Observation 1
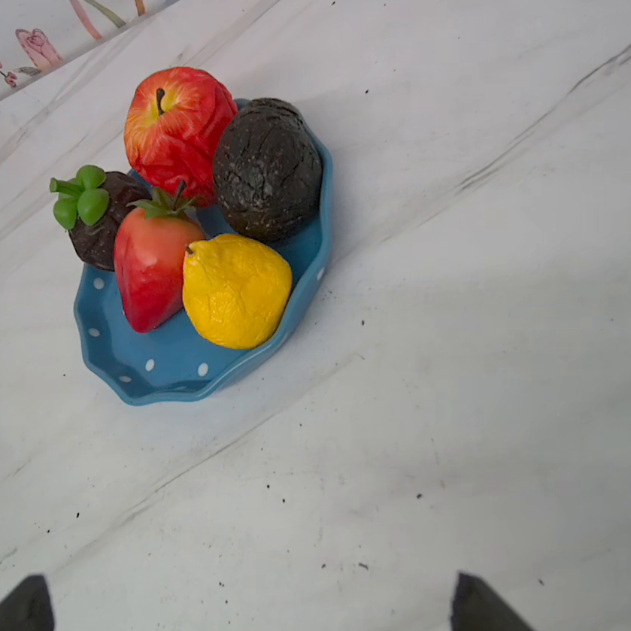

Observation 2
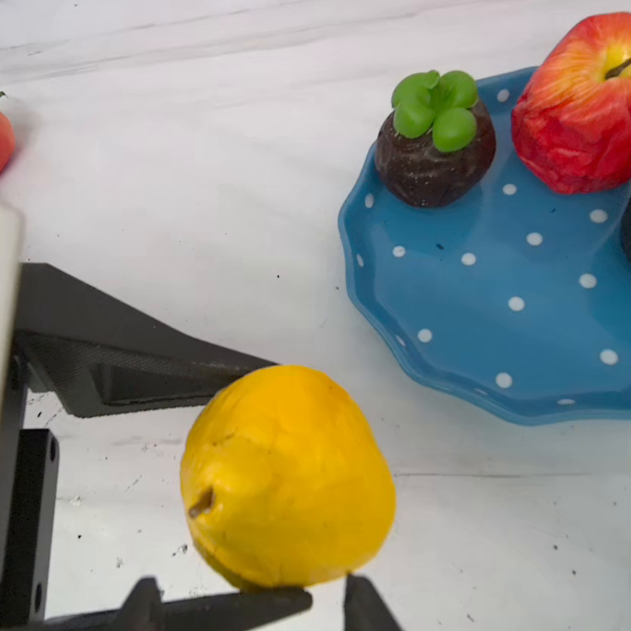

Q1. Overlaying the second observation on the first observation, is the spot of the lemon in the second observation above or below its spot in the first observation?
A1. below

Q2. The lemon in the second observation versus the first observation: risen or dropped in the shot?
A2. dropped

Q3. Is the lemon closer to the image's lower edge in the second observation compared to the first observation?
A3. yes

